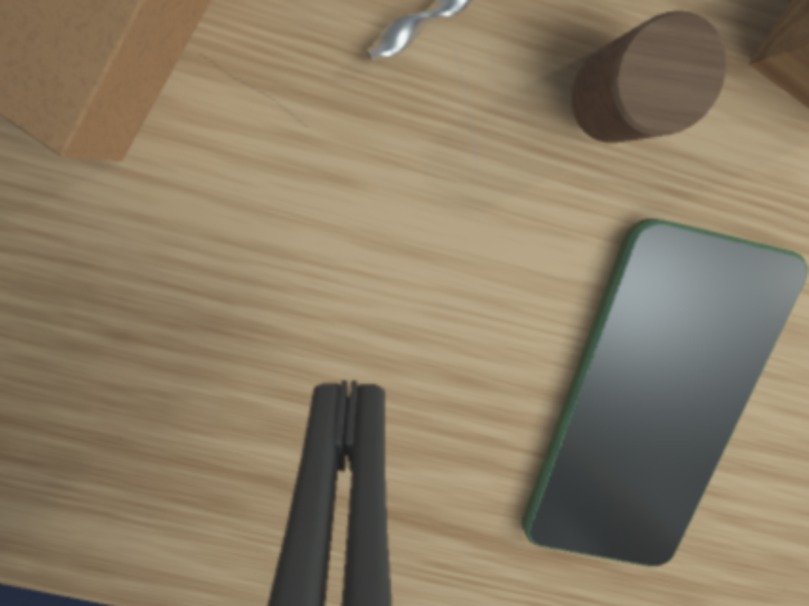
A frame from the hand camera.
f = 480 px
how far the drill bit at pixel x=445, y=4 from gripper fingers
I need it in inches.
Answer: 5.2 in
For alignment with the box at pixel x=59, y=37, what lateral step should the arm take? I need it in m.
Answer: 0.085 m to the left
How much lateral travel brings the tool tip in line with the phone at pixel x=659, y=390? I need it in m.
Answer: 0.120 m to the right
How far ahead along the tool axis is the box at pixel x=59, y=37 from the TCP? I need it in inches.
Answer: 3.3 in
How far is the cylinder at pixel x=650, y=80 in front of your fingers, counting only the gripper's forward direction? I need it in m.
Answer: 0.084 m
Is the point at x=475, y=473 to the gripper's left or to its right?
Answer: Right
